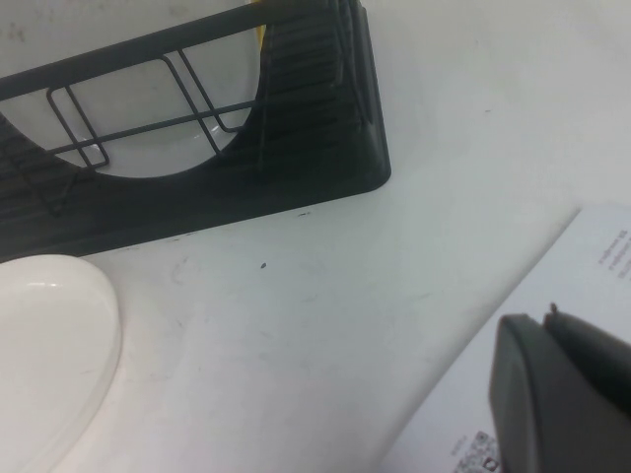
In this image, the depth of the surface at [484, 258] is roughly 316mm.
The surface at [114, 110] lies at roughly 412mm from the camera.
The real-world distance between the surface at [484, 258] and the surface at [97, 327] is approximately 226mm.
